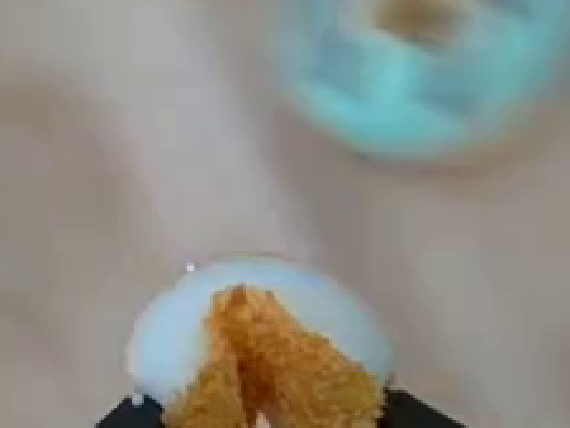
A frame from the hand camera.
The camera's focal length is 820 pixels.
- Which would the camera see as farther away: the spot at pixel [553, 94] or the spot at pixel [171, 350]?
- That's the spot at pixel [553, 94].
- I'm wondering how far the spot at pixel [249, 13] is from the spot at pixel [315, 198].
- Roughly 6.9cm in a straight line.
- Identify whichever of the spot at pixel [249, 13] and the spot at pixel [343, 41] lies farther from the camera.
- The spot at pixel [249, 13] is further away.
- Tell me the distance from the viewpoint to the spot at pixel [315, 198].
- Somewhere near 25.7cm.
